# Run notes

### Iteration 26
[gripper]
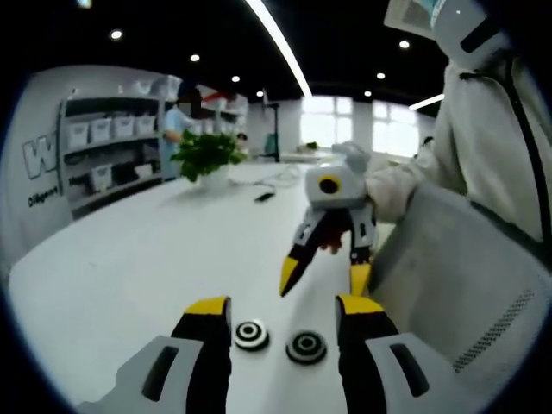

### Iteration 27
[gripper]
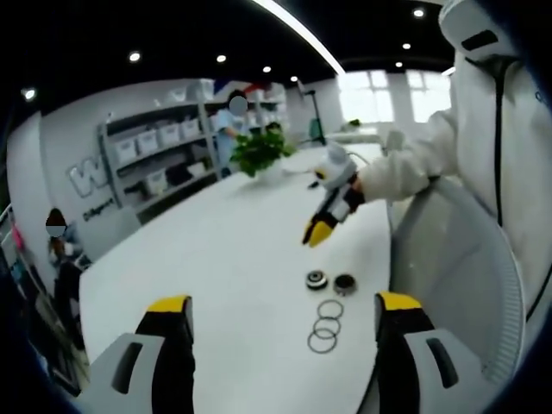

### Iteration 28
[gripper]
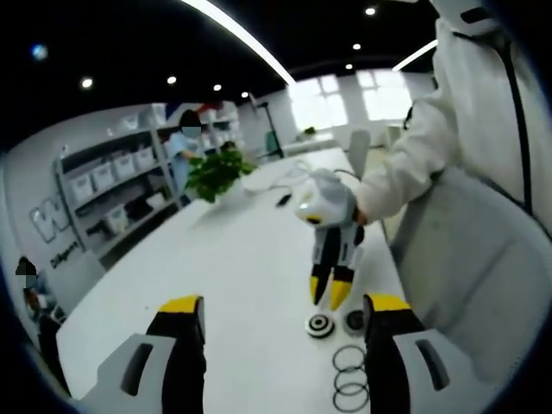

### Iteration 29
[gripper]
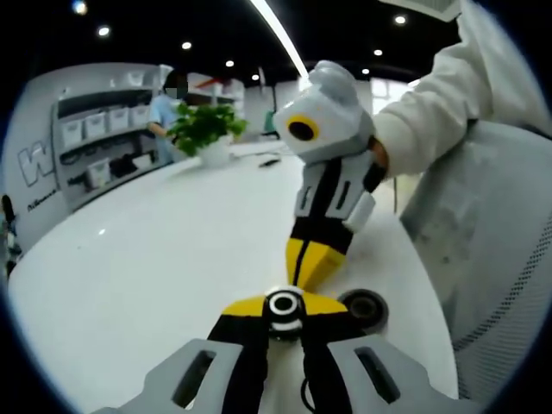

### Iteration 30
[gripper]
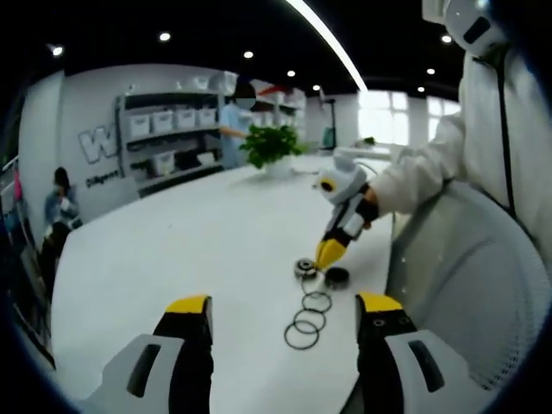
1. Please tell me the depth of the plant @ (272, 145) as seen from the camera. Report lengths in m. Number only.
0.89
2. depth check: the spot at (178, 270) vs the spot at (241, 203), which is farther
spot at (241, 203)
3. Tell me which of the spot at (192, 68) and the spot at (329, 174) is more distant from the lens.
spot at (192, 68)
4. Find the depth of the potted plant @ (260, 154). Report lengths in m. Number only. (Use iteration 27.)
0.91
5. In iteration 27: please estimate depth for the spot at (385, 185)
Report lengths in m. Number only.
0.32
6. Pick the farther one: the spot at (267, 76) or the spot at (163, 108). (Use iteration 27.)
spot at (267, 76)
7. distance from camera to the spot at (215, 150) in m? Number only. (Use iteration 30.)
2.92
